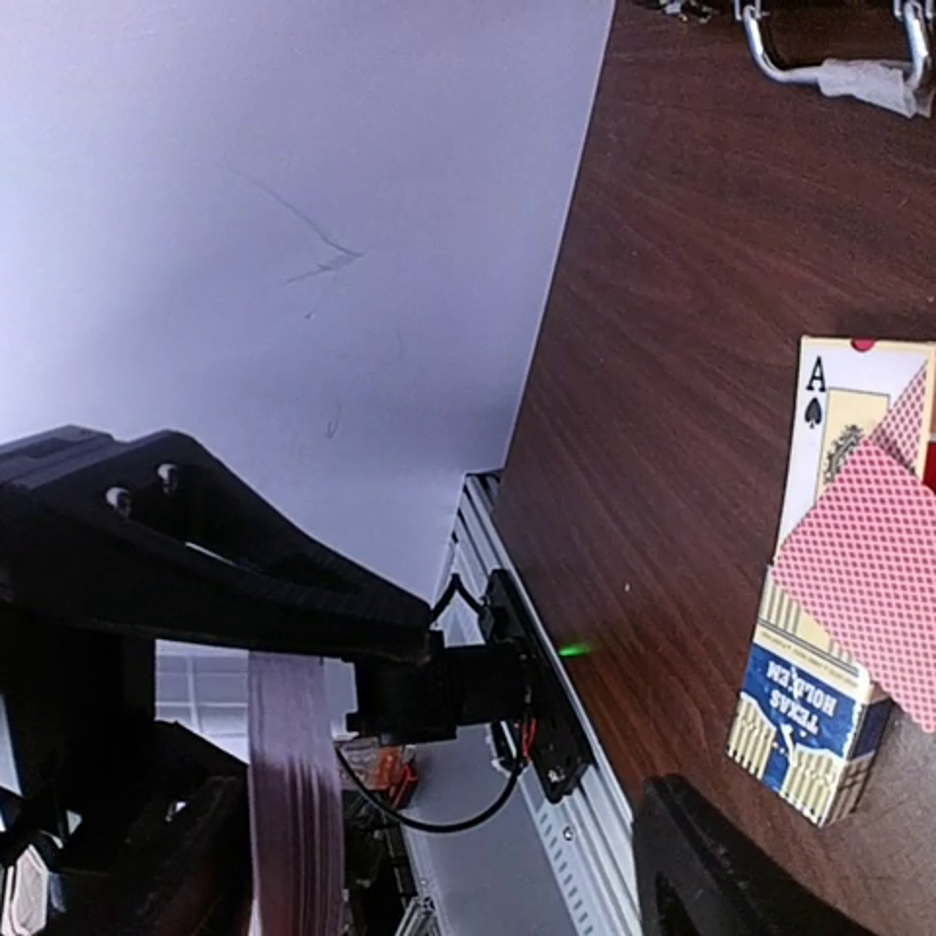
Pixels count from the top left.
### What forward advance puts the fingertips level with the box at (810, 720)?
About 3.8in.

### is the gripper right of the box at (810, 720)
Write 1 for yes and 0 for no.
0

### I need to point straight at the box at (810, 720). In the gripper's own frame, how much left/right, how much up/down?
Right 5.6in; down 3.6in.

